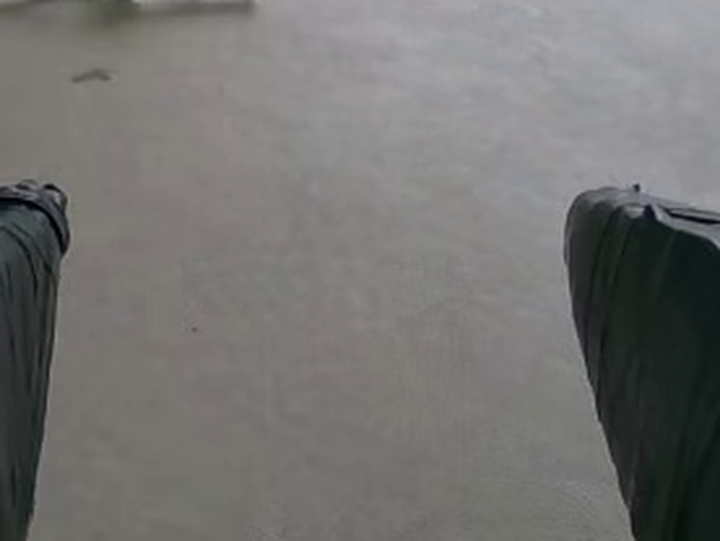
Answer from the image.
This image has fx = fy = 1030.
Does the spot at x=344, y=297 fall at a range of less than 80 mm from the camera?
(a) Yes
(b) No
b

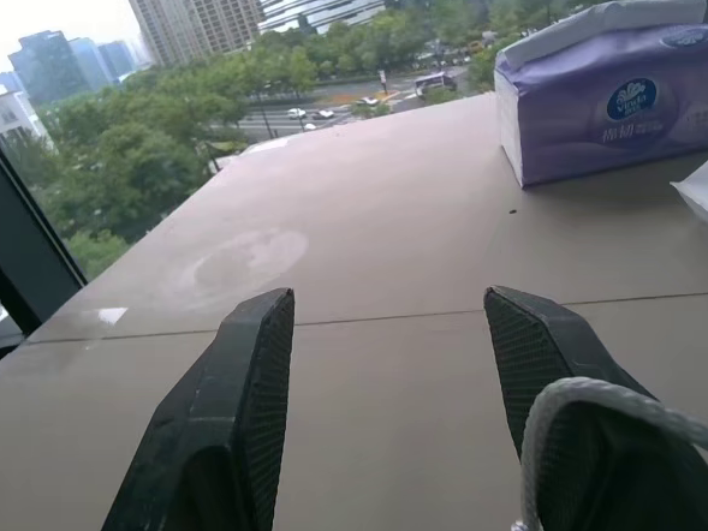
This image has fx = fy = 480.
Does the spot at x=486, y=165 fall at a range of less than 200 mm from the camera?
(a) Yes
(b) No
b

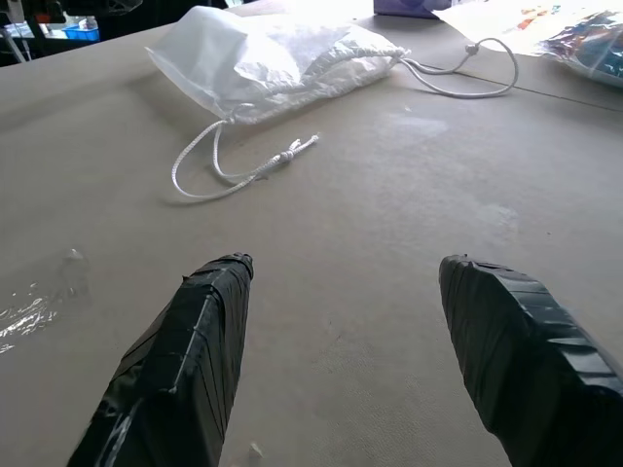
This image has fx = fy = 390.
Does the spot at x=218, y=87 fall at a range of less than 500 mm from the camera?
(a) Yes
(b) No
a

